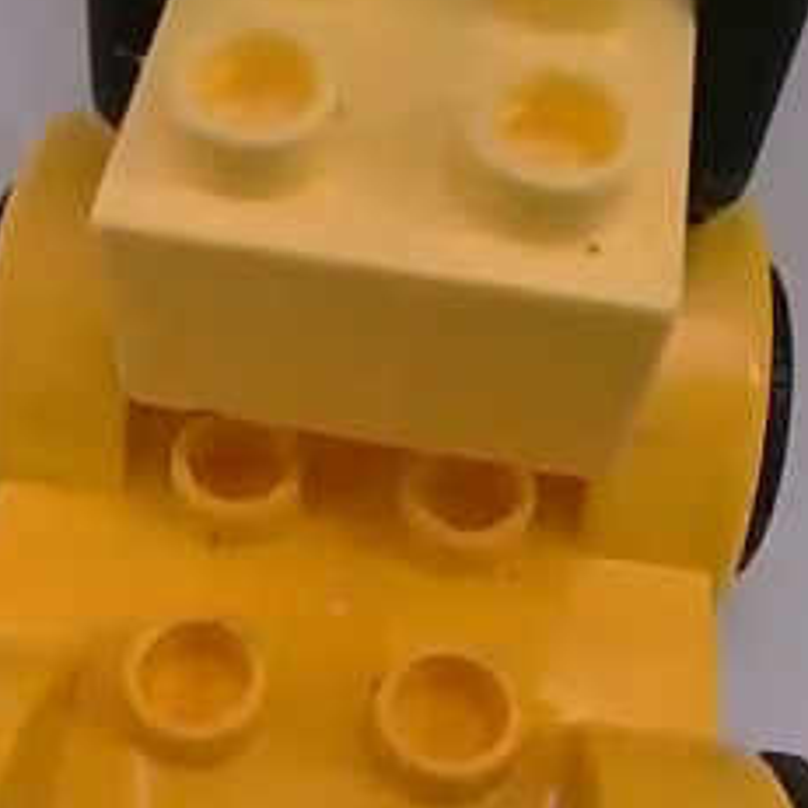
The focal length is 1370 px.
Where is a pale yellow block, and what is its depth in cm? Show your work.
Pixel: (393, 337)
Opposite edges: (127, 119), (687, 184)
Size in the image = sqrt((687 - 127)^2 + (184 - 119)^2) = 564 px
Real size ≈ 3.2 cm
Distance from the camera = focal length * real size / size in the image = 1370 * 3.2 / 564 = 7.8 cm
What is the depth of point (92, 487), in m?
0.098
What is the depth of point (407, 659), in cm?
8.6
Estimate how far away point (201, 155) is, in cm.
7.6
